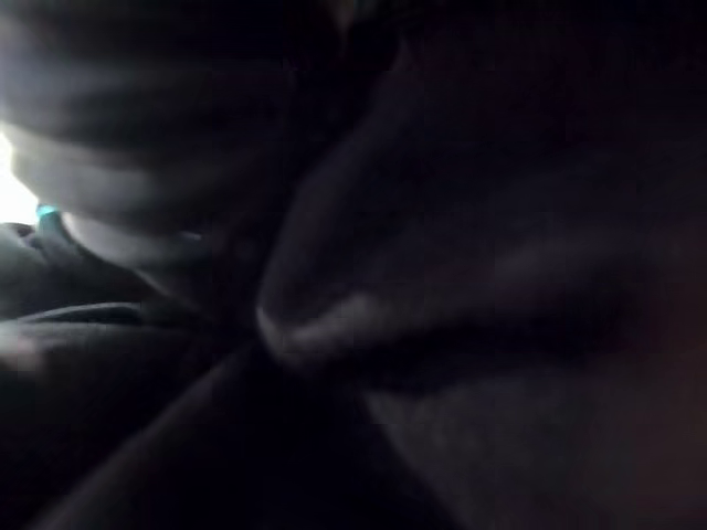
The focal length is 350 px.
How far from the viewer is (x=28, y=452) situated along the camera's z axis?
44 mm

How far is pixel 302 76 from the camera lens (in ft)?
0.210

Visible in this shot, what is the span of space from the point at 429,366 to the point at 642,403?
0.075 feet

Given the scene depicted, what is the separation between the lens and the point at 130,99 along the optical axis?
65mm

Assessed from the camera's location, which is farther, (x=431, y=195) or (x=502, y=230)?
(x=431, y=195)

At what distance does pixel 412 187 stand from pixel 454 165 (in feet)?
0.035

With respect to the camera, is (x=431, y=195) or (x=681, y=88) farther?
(x=431, y=195)

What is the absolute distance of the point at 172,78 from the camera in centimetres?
5.3

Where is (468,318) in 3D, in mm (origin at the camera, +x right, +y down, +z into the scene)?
(18, 5, 48)

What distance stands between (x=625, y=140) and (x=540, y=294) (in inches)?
1.15

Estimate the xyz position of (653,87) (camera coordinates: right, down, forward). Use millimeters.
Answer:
(43, -26, 46)

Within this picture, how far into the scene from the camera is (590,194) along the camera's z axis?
4.7 centimetres

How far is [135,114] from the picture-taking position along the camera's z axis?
6.2cm

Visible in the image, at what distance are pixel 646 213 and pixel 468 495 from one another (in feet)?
0.131

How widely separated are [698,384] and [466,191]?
4.1cm

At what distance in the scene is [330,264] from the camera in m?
0.056

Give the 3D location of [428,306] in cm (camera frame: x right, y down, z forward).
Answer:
(1.3, 0.3, 4.9)

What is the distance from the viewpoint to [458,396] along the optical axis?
0.046 meters

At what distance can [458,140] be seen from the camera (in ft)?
0.242

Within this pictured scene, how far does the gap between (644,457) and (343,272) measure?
40 mm
